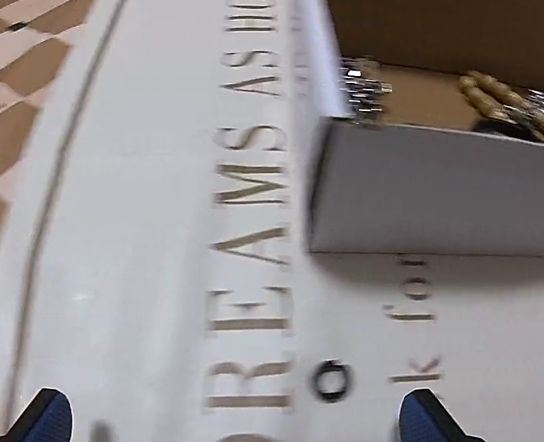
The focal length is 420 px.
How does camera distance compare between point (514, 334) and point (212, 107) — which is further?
point (212, 107)

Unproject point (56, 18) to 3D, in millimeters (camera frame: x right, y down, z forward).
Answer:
(-147, -150, 246)

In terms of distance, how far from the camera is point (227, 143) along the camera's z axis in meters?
0.184

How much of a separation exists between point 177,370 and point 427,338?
90mm

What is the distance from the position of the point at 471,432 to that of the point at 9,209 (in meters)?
0.210

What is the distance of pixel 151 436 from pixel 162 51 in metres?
0.195

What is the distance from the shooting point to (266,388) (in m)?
0.131

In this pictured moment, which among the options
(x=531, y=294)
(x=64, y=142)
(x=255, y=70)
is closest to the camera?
(x=531, y=294)

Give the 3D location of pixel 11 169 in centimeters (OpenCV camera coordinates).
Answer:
(-12.4, -2.8, 17.5)

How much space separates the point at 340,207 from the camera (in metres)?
0.129

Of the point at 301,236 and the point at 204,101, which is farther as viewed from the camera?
the point at 204,101

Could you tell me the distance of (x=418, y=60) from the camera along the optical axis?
0.212 meters

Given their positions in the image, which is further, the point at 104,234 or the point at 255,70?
the point at 255,70

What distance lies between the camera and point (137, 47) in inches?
8.74

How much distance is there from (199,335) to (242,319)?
0.016m

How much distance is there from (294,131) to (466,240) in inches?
3.48

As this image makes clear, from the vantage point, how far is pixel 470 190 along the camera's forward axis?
0.390ft

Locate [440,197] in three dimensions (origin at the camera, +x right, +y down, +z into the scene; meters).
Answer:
(0.052, -0.008, 0.123)

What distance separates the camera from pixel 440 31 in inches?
7.66

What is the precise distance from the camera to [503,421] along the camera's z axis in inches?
4.95

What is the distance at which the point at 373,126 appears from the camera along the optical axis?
9.7 cm

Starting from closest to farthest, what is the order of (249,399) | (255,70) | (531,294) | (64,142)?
(249,399), (531,294), (64,142), (255,70)

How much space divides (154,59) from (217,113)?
5.9cm
